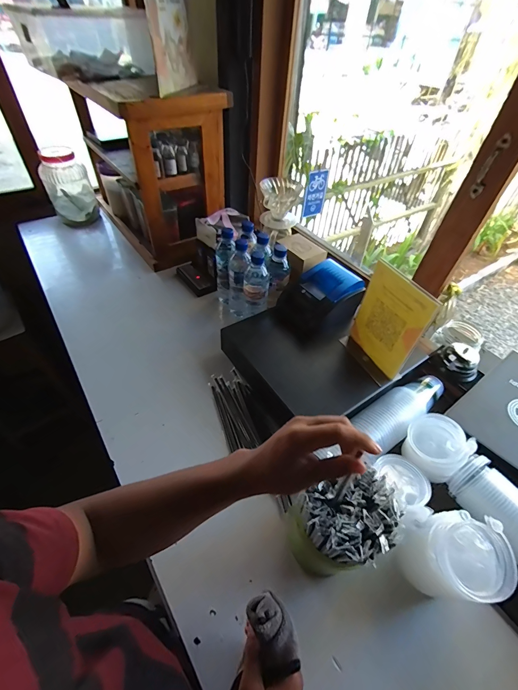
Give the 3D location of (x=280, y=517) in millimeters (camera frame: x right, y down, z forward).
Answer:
(37, 307, 547)

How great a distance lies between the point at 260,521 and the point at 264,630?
0.626 feet

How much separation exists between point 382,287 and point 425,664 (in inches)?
23.35

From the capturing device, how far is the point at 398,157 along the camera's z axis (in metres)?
2.296

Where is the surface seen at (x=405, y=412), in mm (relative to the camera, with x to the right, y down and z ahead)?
(298, 137, 628)

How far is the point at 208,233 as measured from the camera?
913mm

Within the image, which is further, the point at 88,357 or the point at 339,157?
the point at 339,157

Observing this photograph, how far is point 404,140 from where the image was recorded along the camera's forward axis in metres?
2.225

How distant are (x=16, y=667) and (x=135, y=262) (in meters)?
1.084

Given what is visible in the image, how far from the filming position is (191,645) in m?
0.434

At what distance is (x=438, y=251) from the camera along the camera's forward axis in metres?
0.711

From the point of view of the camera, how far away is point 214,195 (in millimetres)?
980

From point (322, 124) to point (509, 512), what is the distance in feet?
6.399

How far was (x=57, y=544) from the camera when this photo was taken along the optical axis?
0.304 metres

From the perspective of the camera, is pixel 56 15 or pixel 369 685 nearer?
pixel 369 685

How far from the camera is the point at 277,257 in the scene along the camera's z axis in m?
0.751

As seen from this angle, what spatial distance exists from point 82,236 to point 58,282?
30.4 cm

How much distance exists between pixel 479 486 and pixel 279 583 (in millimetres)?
372

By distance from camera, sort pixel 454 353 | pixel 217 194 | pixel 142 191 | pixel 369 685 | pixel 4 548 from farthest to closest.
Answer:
pixel 217 194 > pixel 142 191 > pixel 454 353 > pixel 369 685 > pixel 4 548

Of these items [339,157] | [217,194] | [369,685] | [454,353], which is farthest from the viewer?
[339,157]

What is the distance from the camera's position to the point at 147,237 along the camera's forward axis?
978 millimetres

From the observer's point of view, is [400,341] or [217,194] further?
[217,194]

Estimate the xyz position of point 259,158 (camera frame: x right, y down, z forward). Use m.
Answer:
(0.001, -0.603, 0.994)
